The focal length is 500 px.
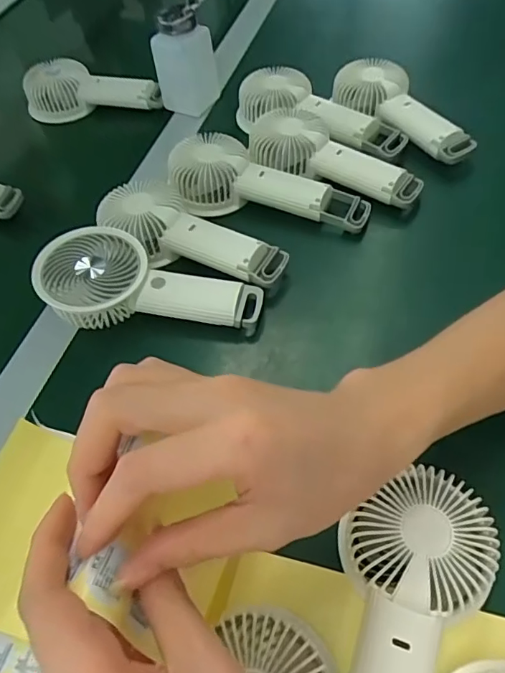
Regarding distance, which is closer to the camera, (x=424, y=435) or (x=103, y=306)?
(x=424, y=435)

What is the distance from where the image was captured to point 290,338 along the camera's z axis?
41.3 centimetres

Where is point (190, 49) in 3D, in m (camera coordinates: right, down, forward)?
(-0.067, -0.309, 0.543)

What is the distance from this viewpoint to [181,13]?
1.711ft

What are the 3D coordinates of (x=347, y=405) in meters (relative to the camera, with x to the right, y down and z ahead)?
(0.044, 0.032, 0.234)

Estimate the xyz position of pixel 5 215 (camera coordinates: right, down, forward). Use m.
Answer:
(-0.250, -0.122, 0.509)

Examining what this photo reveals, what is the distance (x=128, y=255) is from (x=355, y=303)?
0.647 ft

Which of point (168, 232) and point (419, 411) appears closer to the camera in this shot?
point (419, 411)

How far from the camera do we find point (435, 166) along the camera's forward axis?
0.50 meters

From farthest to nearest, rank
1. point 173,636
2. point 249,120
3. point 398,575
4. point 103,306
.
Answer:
1. point 249,120
2. point 103,306
3. point 398,575
4. point 173,636

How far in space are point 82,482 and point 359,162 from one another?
40.5 centimetres

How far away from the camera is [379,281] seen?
44.1 centimetres

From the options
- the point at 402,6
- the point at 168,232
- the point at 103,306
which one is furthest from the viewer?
the point at 402,6

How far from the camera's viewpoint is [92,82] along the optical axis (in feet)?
2.02

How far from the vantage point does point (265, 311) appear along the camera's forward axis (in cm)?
42.8

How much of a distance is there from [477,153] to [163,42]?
0.34 metres

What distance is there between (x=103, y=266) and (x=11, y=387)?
13.1 centimetres

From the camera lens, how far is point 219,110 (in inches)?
23.70

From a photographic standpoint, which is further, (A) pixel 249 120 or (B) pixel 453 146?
(A) pixel 249 120

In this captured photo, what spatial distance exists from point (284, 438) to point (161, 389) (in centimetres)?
5.5

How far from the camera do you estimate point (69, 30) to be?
1.06 metres

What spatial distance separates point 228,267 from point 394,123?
9.85 inches

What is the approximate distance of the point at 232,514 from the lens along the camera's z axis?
0.686 ft
